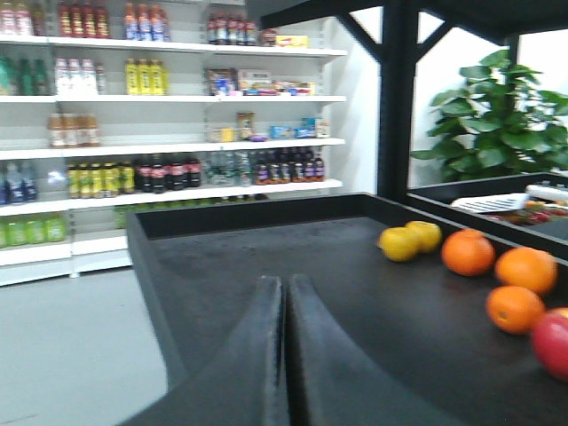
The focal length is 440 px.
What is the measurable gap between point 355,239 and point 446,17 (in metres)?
0.704

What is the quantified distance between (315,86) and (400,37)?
2.000 metres

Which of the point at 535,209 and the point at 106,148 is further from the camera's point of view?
the point at 106,148

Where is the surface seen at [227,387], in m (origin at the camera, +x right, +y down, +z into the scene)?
(-0.008, 0.029, 0.068)

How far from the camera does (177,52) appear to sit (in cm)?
275.2

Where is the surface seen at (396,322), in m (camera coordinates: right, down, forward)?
(0.185, 0.198, 0.709)

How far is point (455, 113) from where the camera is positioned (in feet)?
8.398

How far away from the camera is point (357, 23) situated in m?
1.158

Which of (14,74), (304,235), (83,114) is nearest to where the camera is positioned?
(304,235)

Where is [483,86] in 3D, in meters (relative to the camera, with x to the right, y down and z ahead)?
(1.166, -0.657, 2.550)

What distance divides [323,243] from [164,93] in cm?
188.5

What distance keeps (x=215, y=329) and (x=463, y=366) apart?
360 millimetres

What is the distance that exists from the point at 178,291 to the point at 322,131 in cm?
242.4

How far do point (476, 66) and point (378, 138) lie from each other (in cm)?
171.2

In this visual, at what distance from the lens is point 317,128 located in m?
3.083

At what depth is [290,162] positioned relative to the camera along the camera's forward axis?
2.966 metres

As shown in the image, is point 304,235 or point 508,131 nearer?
point 304,235

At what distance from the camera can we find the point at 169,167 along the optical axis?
107.15 inches

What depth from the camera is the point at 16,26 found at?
2.239 m

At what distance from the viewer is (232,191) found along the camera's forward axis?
2.811 meters

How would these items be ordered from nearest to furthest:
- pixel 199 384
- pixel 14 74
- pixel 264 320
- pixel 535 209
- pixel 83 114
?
pixel 199 384 → pixel 264 320 → pixel 535 209 → pixel 14 74 → pixel 83 114

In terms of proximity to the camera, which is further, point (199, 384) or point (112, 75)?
point (112, 75)

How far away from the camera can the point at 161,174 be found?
2.660 m
